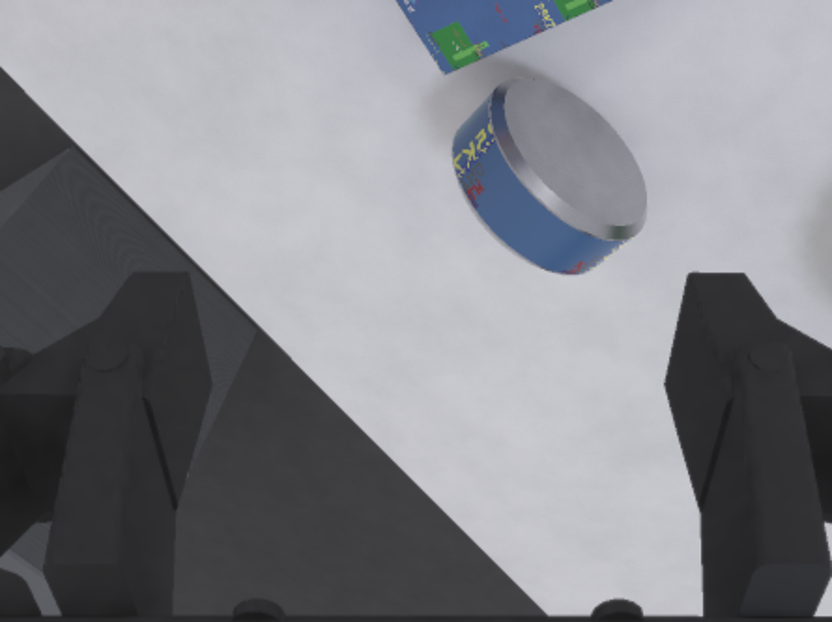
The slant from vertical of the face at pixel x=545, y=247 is 83 deg.
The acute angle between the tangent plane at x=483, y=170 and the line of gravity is 41 deg.
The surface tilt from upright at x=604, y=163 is 0 deg.
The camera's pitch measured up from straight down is 46 deg.
